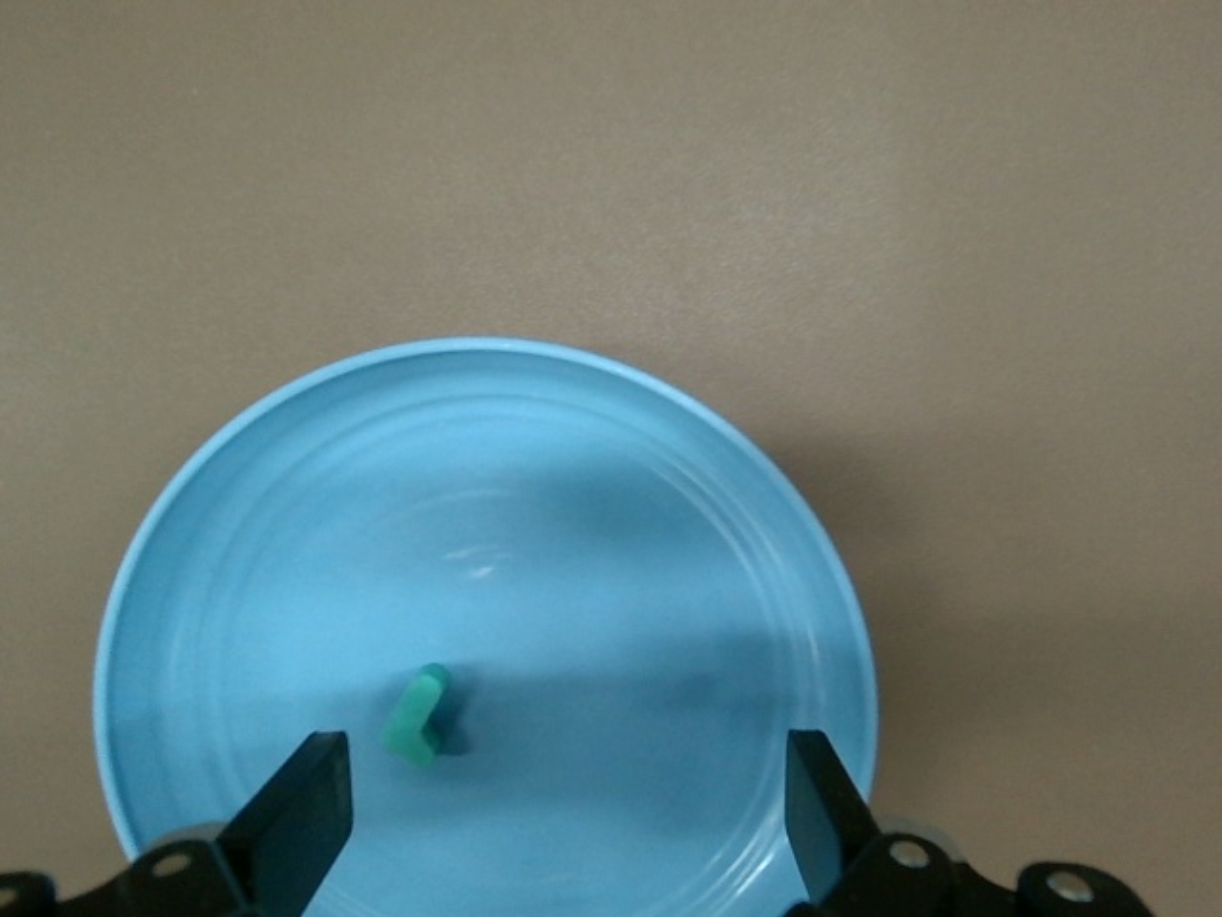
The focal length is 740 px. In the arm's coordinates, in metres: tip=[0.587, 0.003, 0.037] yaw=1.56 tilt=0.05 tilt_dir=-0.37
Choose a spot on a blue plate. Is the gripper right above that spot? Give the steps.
Blue plate: at (520, 514)
Going straight down, the gripper lands at: (581, 676)
Error right in the image: about -0.015 m
Error up in the image: about 0.045 m
Image right, in the arm's axes = (cos(yaw), sin(yaw)) = (cos(1.56), sin(1.56)) = (0.011, 1.000)
Image up, in the arm's axes = (-sin(yaw), cos(yaw)) = (-1.000, 0.011)
Move = error right * image right + error up * image up = -0.015 * (0.011, 1.000) + 0.045 * (-1.000, 0.011) = (-0.045, -0.015) m
New position = tip + move = (0.587, 0.003) + (-0.045, -0.015) = (0.542, -0.012) m
Distance to move = sqrt((-0.045)^2 + (-0.015)^2) = 0.047 m
Lined up (within 0.02 m)? 0.047 >= 0.02, so no
